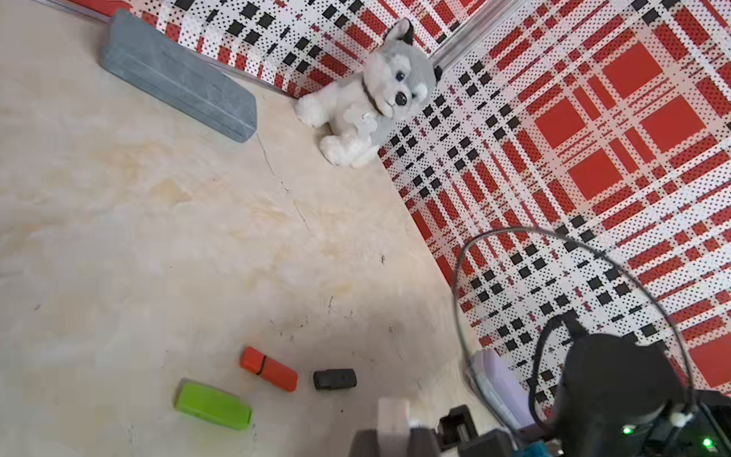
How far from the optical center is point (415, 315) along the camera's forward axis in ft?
1.99

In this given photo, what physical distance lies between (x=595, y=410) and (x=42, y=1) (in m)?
0.57

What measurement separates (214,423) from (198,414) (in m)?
0.01

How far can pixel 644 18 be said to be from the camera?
0.65 metres

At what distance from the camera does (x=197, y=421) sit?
11.40 inches

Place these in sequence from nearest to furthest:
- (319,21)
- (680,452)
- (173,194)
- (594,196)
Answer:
(680,452) → (173,194) → (319,21) → (594,196)

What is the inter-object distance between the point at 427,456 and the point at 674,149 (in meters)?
0.79

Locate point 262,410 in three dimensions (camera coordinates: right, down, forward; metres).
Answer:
(-0.086, 0.146, 0.331)

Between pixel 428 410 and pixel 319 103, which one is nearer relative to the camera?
pixel 428 410

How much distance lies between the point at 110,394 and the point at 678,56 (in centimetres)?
88.7

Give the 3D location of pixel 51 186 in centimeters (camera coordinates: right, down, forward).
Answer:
(-23.3, -2.9, 30.2)

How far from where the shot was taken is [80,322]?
27.0cm

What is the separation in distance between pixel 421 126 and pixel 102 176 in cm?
67.6

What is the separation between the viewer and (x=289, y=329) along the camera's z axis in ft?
1.31

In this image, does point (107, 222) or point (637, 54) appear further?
point (637, 54)

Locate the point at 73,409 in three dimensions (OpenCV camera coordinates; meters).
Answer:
(-0.176, 0.103, 0.243)

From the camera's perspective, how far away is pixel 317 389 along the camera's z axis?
0.39 metres

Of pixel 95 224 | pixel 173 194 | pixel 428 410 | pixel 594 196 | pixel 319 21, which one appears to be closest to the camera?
pixel 95 224

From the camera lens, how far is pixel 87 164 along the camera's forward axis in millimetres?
333

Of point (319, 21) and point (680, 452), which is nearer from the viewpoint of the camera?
point (680, 452)

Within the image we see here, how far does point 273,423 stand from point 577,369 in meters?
0.25

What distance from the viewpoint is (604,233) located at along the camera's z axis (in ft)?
2.28

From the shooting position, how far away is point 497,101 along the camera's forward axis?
0.79m
